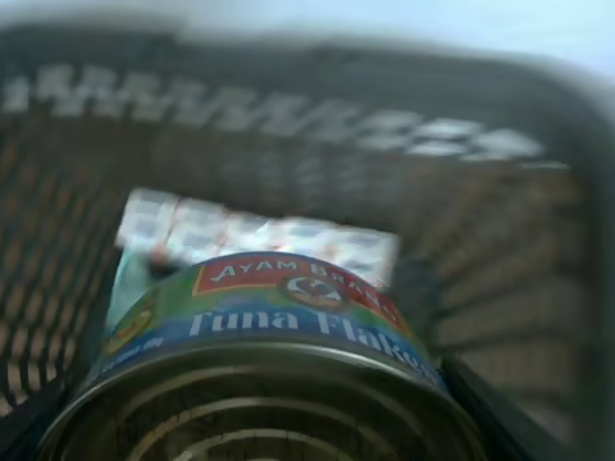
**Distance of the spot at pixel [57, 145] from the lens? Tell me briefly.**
The depth of the spot at pixel [57, 145] is 0.313 m.

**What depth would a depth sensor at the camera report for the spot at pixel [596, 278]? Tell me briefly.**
The distance between the lens and the spot at pixel [596, 278] is 0.209 m.

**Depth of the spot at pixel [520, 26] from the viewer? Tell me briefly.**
From the lens, the spot at pixel [520, 26] is about 0.348 m away.

